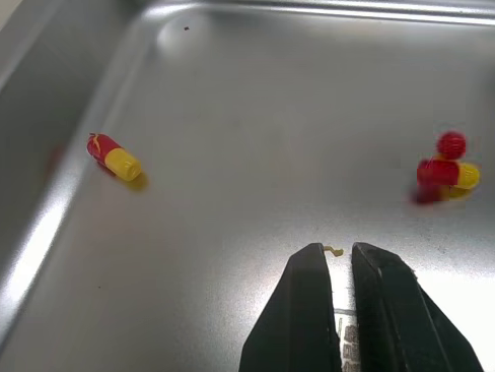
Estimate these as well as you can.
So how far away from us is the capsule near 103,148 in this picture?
about 0.112m
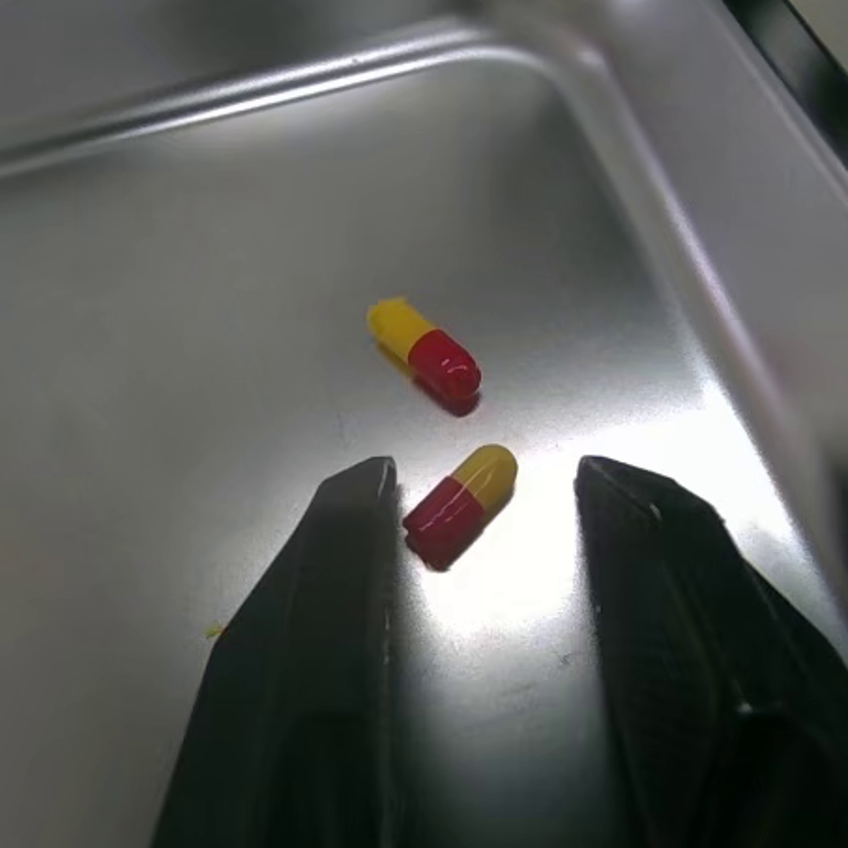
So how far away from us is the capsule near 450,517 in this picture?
about 0.096m
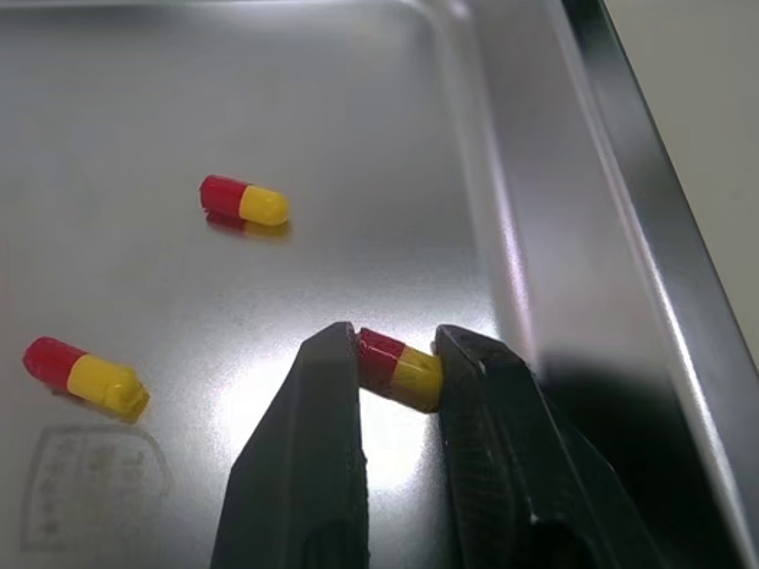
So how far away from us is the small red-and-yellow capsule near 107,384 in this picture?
about 0.091m
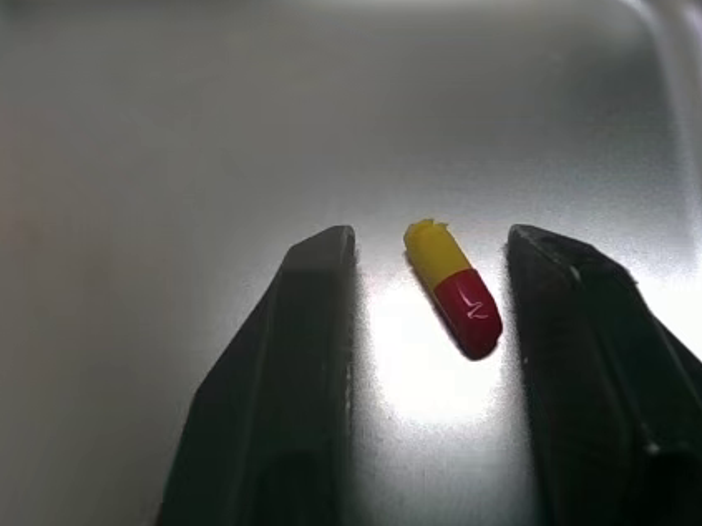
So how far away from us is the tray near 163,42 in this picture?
about 0.131m
